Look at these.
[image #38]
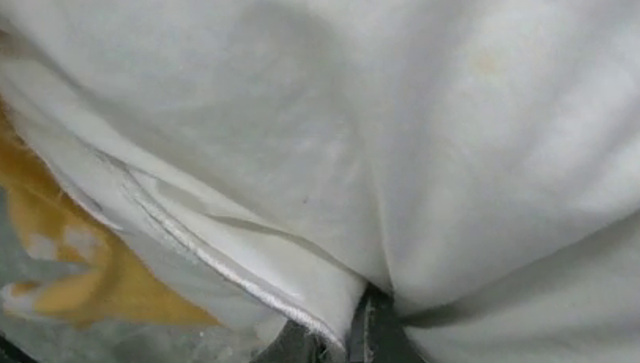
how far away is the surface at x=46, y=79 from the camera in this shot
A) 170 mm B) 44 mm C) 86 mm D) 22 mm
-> A)
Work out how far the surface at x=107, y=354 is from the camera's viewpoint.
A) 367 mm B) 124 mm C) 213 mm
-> A)
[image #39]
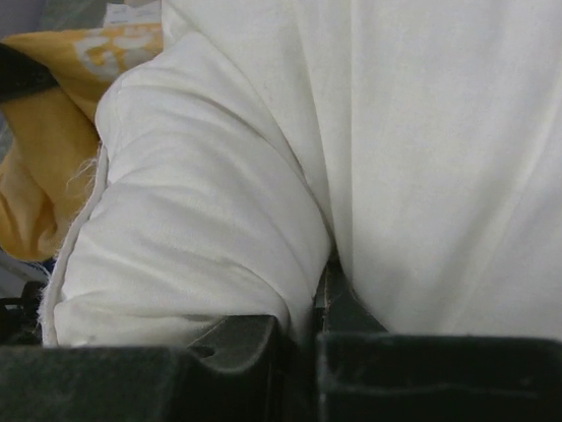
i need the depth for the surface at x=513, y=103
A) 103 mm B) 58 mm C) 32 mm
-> A)
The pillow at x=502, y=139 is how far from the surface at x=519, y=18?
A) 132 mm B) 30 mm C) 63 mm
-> B)
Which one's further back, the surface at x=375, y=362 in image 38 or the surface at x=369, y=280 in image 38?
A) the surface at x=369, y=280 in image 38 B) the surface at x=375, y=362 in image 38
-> A)
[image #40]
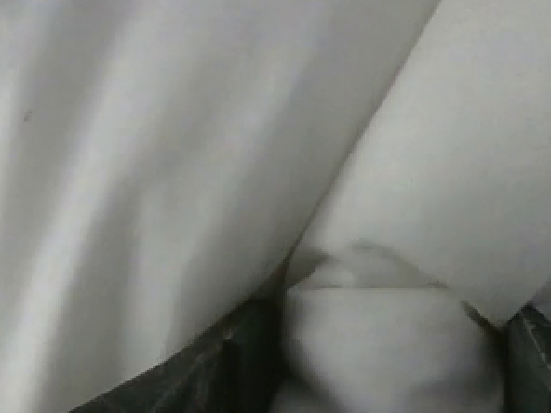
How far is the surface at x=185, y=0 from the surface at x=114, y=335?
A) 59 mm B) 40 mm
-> A)
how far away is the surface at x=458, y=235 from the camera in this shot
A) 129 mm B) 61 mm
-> A)
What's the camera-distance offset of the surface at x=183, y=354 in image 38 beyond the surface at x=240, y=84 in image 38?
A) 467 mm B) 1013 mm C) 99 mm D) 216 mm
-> D)
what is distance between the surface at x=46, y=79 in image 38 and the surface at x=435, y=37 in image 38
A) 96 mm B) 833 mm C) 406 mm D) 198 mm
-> A)
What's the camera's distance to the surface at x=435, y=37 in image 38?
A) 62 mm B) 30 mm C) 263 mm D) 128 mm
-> D)
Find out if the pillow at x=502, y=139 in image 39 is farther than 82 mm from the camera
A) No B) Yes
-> B)
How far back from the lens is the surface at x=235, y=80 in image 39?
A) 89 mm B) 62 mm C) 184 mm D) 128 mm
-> D)
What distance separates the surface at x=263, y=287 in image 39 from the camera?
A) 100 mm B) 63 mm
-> A)
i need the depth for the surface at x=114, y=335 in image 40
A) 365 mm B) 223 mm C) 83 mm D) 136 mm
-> D)
